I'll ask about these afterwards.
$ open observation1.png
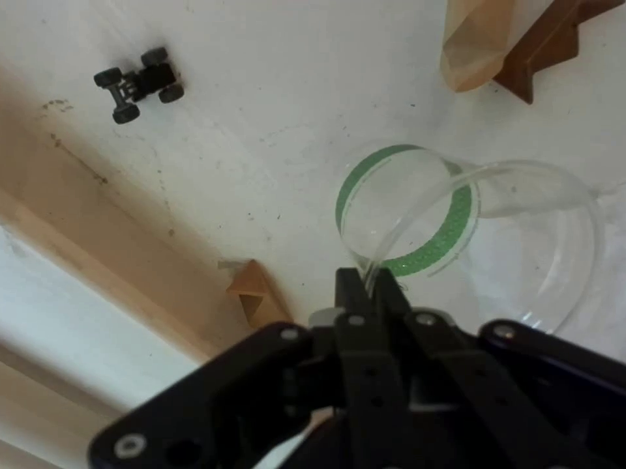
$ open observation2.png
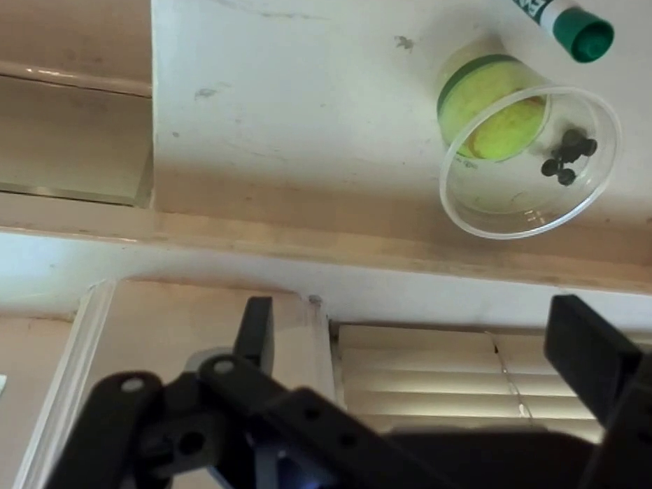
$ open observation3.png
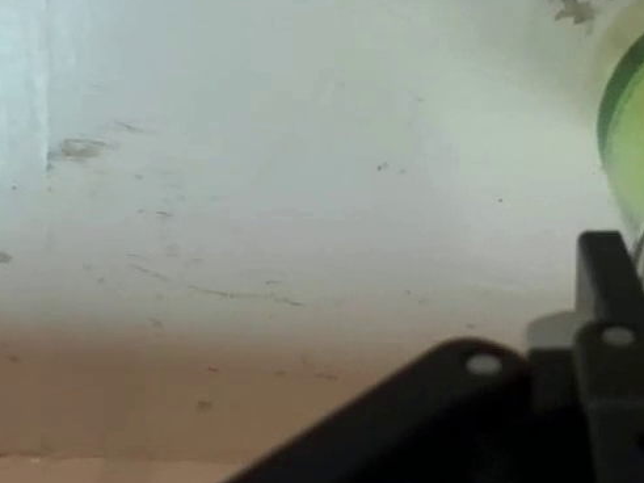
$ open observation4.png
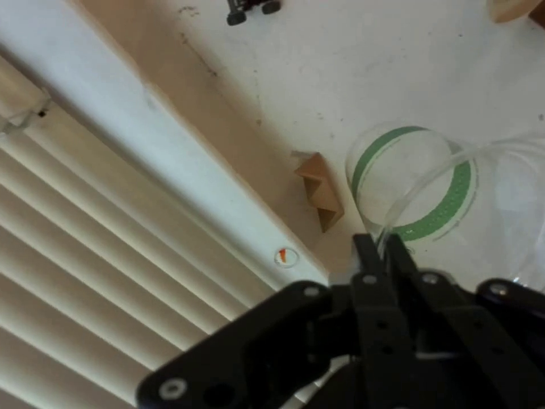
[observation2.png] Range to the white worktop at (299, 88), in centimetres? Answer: 35.2
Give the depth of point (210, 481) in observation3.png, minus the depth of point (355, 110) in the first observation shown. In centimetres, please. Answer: 4.1
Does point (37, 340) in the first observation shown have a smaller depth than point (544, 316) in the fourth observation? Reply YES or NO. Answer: NO
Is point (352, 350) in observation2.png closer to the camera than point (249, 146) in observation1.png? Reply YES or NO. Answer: NO
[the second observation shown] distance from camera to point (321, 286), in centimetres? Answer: 37.6
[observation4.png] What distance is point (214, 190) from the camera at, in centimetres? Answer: 28.9
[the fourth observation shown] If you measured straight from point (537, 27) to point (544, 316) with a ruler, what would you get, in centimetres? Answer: 25.9
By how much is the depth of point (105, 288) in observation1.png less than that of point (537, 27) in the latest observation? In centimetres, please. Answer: 5.7
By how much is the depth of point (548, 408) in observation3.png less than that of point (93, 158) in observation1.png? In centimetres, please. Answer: 13.8
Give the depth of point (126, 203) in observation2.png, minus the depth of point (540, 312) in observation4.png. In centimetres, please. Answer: 31.2
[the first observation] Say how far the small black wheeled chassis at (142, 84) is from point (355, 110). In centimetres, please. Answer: 11.6
